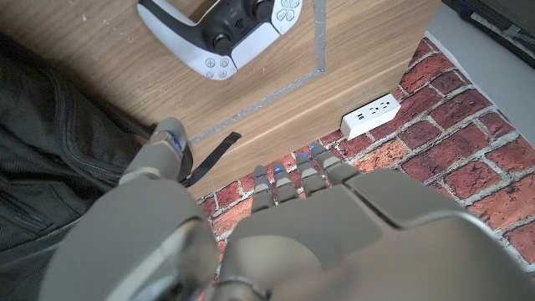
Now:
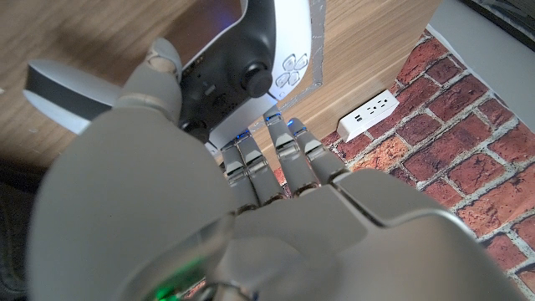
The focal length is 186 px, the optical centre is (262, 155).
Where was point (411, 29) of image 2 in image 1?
[411, 32]
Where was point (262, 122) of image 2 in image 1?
[268, 99]
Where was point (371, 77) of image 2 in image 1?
[373, 75]
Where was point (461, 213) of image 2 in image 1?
hidden
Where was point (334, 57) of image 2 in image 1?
[336, 45]
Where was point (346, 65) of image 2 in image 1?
[347, 57]
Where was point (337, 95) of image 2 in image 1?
[339, 88]
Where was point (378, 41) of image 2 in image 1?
[377, 38]
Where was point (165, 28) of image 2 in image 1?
out of view
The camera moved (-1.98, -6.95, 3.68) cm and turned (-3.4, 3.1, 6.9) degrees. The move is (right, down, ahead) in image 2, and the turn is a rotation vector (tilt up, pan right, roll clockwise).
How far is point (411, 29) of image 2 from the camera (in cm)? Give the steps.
In image 1: (411, 32)
Lens distortion: small, but non-square pixels can throw off triangulation
Estimated depth ≈ 31.3 cm
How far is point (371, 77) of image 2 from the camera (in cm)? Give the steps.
In image 1: (373, 75)
Lens distortion: small, but non-square pixels can throw off triangulation
Estimated depth ≈ 38.1 cm
